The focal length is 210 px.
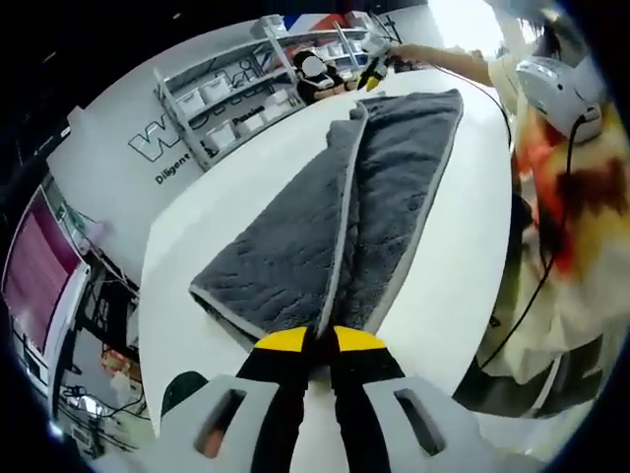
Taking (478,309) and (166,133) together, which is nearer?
(478,309)

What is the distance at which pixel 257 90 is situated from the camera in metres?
2.467

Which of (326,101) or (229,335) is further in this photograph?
(326,101)

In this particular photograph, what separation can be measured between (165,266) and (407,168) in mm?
437

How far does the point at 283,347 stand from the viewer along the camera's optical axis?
85 millimetres

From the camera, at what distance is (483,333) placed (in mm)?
81

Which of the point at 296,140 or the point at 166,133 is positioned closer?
the point at 296,140

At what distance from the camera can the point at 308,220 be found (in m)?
0.209

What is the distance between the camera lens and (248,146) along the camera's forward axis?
3.042ft

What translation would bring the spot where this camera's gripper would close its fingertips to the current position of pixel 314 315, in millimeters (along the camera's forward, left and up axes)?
(9, 0, -2)

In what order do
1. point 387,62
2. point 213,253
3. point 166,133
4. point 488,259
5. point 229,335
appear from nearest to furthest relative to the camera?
point 488,259 → point 229,335 → point 213,253 → point 387,62 → point 166,133

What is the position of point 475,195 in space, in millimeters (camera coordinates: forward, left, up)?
(149, -145, 38)

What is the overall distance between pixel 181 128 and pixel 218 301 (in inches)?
110.56

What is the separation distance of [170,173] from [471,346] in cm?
287.9

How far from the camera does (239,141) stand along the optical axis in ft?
6.584

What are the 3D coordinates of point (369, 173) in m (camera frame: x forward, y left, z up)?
(0.231, -0.060, 0.073)

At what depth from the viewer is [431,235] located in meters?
0.145

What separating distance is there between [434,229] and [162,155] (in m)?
2.851

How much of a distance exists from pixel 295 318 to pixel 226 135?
248.3 cm

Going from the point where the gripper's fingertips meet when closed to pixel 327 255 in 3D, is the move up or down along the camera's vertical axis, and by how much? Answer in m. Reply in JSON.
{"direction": "up", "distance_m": 0.035}

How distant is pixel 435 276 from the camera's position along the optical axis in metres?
0.121

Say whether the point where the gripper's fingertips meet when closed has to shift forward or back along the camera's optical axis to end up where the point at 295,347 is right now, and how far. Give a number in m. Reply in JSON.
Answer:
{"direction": "back", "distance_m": 0.039}

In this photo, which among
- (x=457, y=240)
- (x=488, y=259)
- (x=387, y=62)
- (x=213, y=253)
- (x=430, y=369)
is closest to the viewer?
(x=430, y=369)

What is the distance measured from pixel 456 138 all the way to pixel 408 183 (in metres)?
0.142

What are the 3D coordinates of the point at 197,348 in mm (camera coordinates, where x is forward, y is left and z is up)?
(155, 116, -107)

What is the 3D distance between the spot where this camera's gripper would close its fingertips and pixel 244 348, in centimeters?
6.7

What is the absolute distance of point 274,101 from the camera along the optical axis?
2.229m
